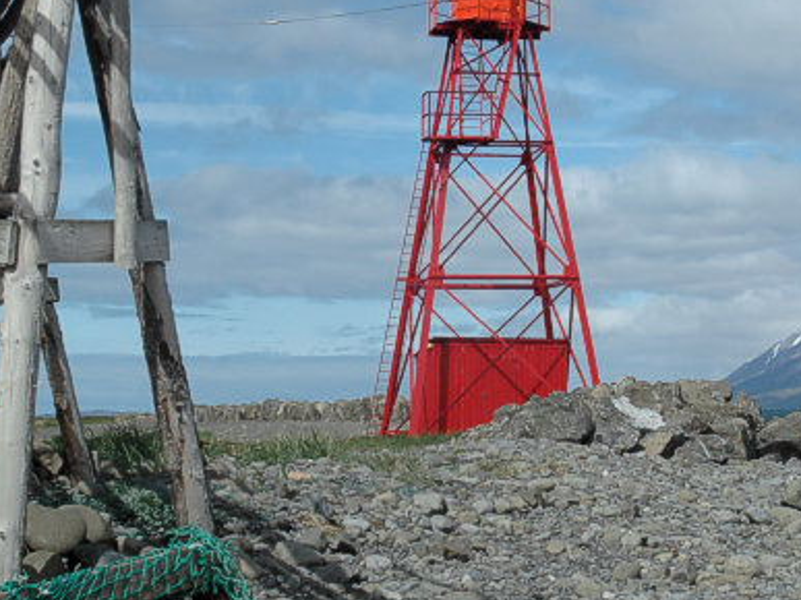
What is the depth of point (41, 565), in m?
10.406
